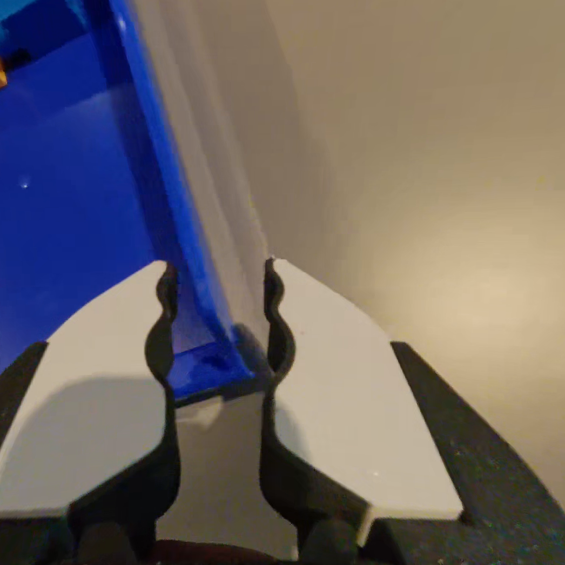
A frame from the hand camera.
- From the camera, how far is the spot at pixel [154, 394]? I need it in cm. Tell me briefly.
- Roughly 7.8 cm.
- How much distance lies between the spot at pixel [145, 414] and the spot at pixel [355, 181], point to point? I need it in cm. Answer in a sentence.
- The distance is about 17.6 cm.
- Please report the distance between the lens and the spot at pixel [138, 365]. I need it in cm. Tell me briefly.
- 8.4 cm, roughly.
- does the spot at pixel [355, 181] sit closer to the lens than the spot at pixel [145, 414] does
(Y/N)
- N.
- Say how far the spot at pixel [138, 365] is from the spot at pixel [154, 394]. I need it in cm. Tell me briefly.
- Best guess: 0.9 cm.
